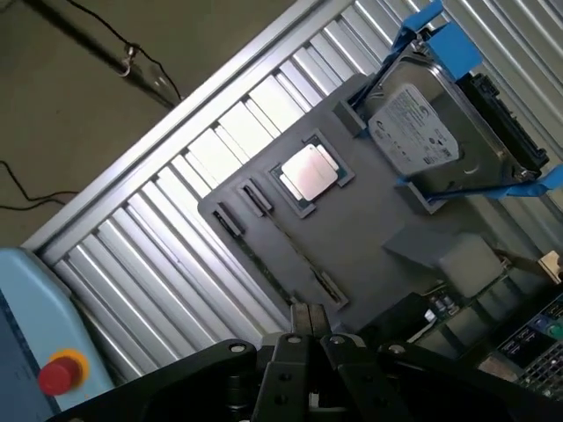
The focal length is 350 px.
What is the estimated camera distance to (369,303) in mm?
335

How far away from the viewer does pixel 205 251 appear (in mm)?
343

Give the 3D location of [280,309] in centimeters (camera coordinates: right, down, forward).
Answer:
(-0.1, 9.3, 33.9)

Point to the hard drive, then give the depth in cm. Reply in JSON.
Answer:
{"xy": [422, 133], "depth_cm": 24.0}

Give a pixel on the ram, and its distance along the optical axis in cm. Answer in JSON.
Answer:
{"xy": [296, 251], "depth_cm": 33.4}

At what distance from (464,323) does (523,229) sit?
111 millimetres

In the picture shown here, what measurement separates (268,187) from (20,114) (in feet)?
4.175

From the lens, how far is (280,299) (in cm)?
33.6

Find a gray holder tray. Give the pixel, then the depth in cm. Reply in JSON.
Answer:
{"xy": [379, 220], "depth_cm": 33.4}

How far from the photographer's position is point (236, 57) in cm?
33.6

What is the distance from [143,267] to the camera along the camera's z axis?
1.129 ft

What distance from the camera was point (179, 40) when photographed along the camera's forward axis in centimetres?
114.2

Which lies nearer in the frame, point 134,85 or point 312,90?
point 312,90

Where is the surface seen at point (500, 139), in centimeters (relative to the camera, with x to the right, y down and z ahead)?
(11.8, -4.1, 18.5)

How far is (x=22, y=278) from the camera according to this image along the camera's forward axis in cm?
30.6

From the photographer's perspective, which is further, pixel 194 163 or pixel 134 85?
pixel 134 85

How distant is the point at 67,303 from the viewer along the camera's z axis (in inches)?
12.27

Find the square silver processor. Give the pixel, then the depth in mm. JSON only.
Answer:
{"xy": [310, 170], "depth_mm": 319}

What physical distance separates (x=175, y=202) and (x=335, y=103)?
0.603ft

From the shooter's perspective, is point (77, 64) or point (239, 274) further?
point (77, 64)

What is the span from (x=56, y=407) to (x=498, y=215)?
45.6cm
